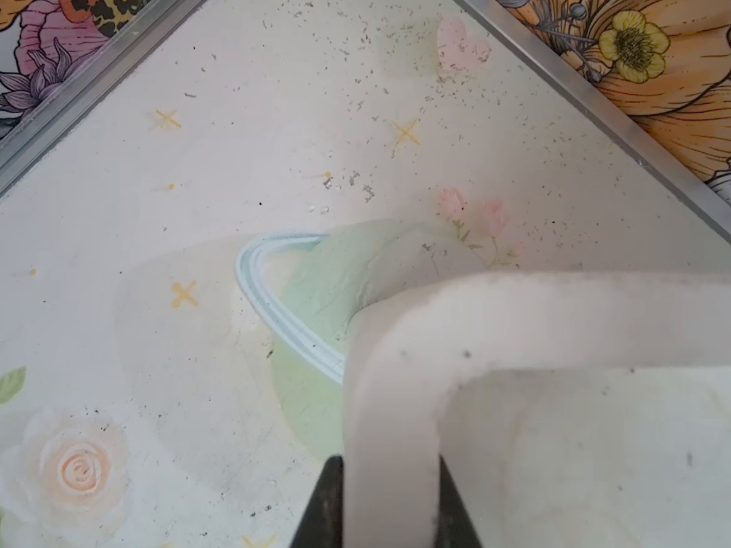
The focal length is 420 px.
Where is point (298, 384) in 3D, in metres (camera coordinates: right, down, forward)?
(-0.050, 0.078, 0.333)

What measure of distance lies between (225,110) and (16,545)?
33.0 centimetres

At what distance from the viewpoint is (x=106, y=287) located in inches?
13.31

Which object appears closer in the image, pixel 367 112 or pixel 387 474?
pixel 387 474

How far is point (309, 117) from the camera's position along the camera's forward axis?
13.94 inches

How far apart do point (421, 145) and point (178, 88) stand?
0.209 meters

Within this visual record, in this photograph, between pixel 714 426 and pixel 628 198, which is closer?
pixel 714 426

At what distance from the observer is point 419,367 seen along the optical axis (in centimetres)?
8.2

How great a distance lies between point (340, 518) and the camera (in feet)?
0.271

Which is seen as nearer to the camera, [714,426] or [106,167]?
[714,426]

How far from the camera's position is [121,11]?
357mm

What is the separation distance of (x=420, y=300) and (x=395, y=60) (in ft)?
1.096

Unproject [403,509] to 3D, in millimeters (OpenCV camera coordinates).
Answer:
(7, 40, 80)

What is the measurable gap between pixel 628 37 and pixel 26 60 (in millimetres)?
472

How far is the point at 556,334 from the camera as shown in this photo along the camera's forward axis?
8.1 cm

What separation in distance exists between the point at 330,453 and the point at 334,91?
274 mm

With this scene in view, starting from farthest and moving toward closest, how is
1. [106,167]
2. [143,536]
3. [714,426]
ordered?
[106,167], [143,536], [714,426]

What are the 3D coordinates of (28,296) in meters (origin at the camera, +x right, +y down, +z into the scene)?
(-0.252, 0.014, 0.337)

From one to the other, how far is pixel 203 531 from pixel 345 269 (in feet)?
0.665

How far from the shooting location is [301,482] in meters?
0.327

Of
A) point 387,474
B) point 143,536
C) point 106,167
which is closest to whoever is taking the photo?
point 387,474

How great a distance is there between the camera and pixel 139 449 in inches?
12.89

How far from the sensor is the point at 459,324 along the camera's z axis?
0.269 feet
